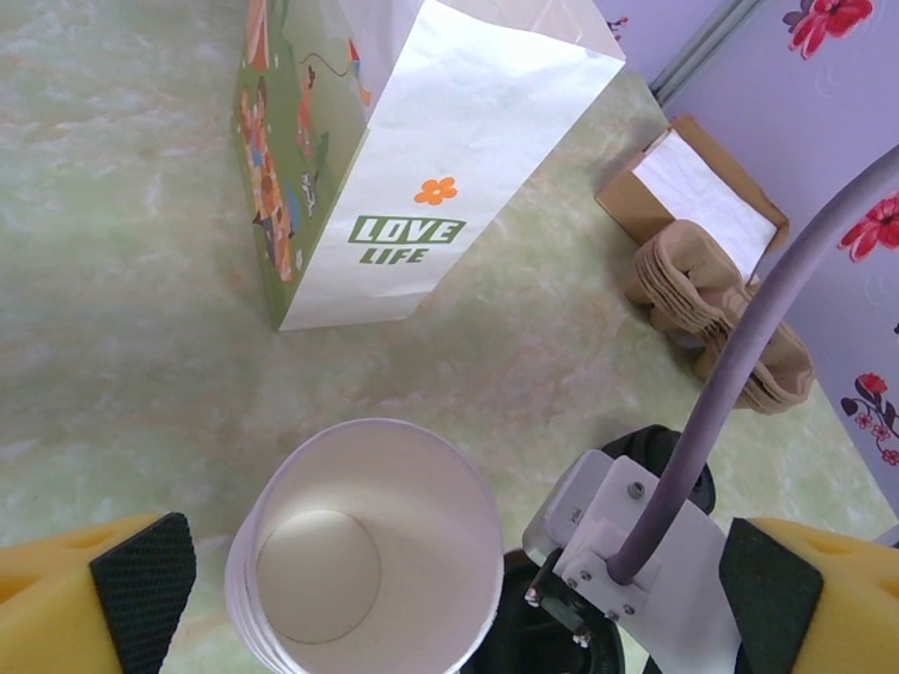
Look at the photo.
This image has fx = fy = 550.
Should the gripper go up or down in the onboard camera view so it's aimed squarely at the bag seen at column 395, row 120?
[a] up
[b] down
[a] up

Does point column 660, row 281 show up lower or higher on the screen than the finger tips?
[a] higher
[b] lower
[a] higher

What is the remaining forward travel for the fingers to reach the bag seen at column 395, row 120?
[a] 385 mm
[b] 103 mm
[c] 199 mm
[c] 199 mm

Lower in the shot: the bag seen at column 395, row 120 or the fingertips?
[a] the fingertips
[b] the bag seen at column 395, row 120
[a] the fingertips

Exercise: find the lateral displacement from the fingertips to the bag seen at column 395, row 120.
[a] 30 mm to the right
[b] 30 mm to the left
[b] 30 mm to the left

